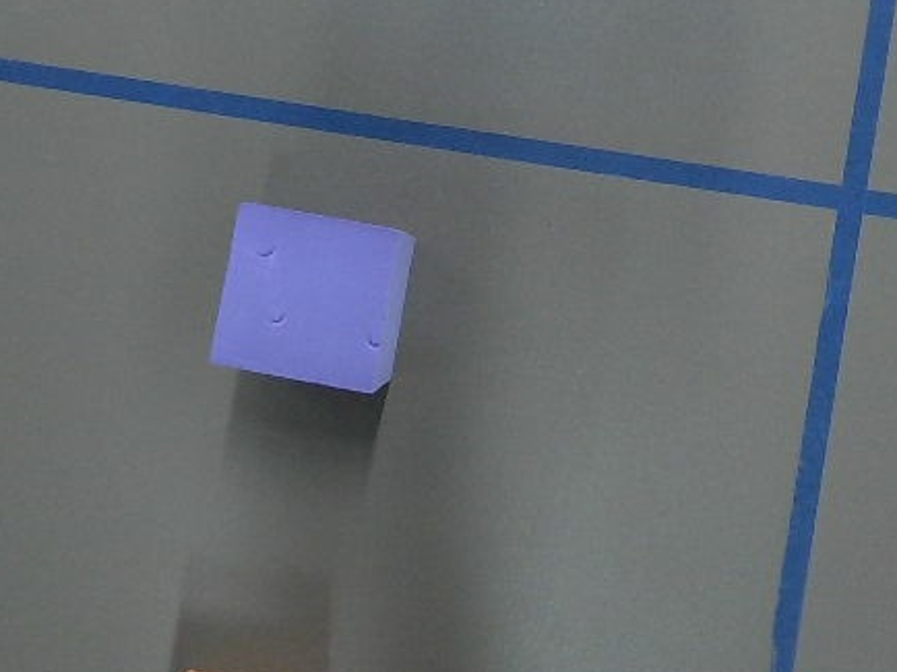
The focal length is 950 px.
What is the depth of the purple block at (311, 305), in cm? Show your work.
Actual size: about 6.0 cm
Endpoints: (298, 380), (328, 217)
Size in the image = sqrt((328 - 298)^2 + (380 - 217)^2) = 166 px
Depth = focal length * actual size / size in the image = 950 * 6.0 / 166 = 34.3 cm
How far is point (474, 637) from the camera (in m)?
0.394
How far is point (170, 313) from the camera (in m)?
0.411
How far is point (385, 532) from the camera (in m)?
0.399
